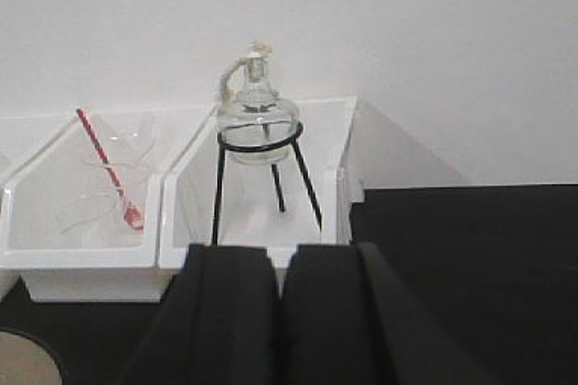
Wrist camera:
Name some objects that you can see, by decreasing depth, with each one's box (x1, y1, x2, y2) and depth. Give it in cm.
- white plastic bin: [160, 97, 364, 273], 80.0 cm
- red stick: [75, 109, 143, 231], 79.7 cm
- glass alcohol lamp: [217, 42, 300, 165], 67.2 cm

